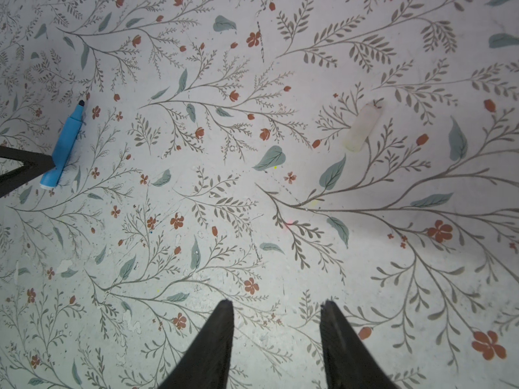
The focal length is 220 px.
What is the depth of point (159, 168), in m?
0.253
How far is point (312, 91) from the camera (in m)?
0.207
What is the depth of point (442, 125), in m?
0.172
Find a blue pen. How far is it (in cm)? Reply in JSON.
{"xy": [70, 130], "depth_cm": 29.2}
